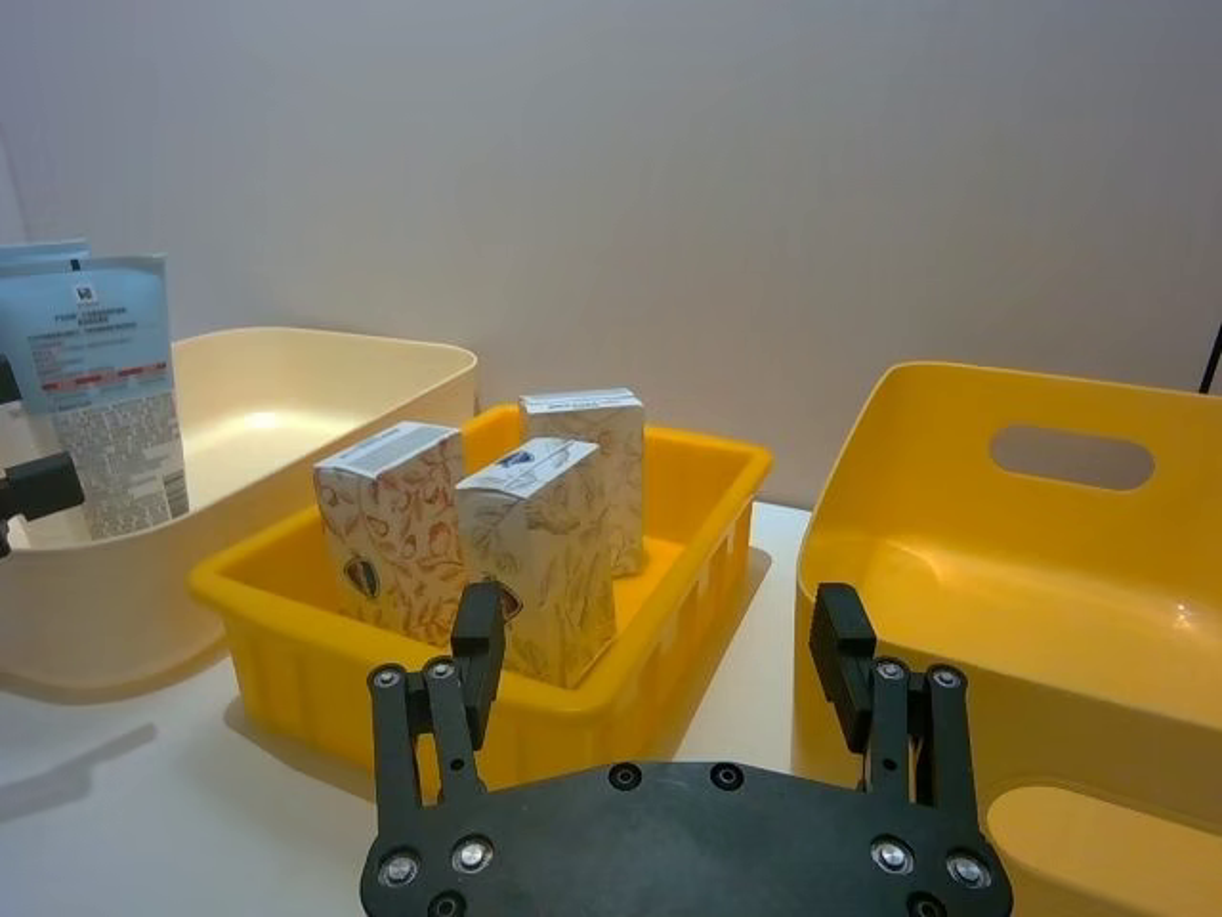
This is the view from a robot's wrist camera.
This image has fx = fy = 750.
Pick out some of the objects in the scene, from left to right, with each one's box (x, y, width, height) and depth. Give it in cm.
1. cream plastic bin: [0, 329, 477, 364], 63.9 cm
2. yellow storage bin: [191, 405, 580, 382], 27.6 cm
3. small patterned box: [315, 422, 151, 224], 30.6 cm
4. small patterned box: [456, 437, 159, 251], 28.5 cm
5. small patterned box: [521, 388, 122, 189], 38.4 cm
6. yellow storage bin: [792, 363, 430, 554], 42.5 cm

